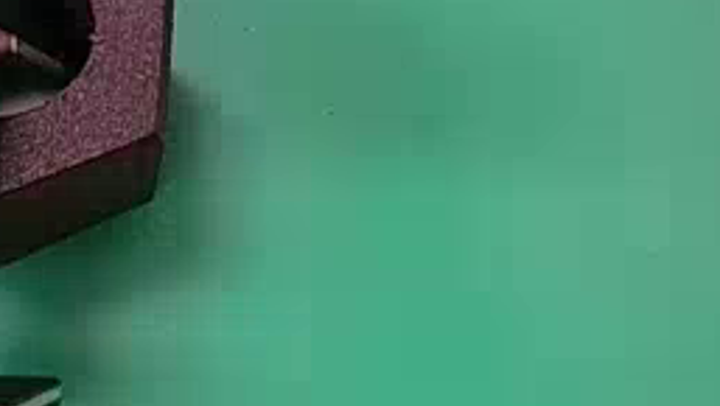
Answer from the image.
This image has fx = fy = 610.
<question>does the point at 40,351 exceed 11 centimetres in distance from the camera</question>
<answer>Yes</answer>
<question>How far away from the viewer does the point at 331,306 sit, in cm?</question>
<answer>About 22.4 centimetres</answer>
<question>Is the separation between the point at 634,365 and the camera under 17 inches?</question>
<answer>Yes</answer>
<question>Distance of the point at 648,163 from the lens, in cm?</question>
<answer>About 28.0 centimetres</answer>
